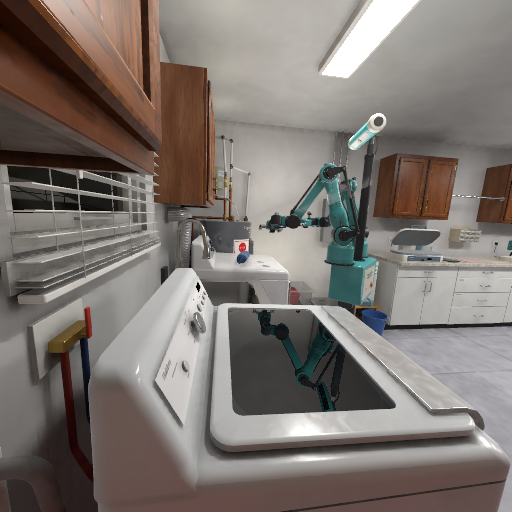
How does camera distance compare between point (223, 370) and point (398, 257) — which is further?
point (398, 257)

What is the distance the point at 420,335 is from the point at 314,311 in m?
2.716

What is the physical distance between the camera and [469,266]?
2825mm

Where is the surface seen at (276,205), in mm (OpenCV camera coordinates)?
(263, -648, 3007)

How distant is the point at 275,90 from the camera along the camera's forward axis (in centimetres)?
204.8

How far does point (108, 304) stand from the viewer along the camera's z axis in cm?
86.1

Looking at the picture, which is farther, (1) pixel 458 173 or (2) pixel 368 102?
(1) pixel 458 173

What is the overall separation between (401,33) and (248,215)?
2026 mm

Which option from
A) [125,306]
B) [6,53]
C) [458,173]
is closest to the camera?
[6,53]

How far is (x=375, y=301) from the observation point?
123.79 inches

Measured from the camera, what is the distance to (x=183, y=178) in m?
1.395

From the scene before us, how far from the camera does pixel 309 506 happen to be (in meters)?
0.371

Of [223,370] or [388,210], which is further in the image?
[388,210]

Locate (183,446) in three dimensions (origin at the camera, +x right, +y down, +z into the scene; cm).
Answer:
(-10.8, 28.4, 34.9)

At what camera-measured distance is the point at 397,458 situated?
0.401 meters

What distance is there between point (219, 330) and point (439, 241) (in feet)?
12.826

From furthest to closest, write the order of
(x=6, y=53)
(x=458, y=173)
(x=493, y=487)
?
(x=458, y=173) > (x=493, y=487) > (x=6, y=53)

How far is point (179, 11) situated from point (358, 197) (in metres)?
2.639

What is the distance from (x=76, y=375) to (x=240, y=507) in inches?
23.38

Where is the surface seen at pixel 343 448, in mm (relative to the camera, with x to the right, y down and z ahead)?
(151, 333, 405)

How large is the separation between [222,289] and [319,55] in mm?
1725

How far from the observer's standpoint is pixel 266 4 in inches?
48.04

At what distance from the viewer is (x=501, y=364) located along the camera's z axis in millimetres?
2338
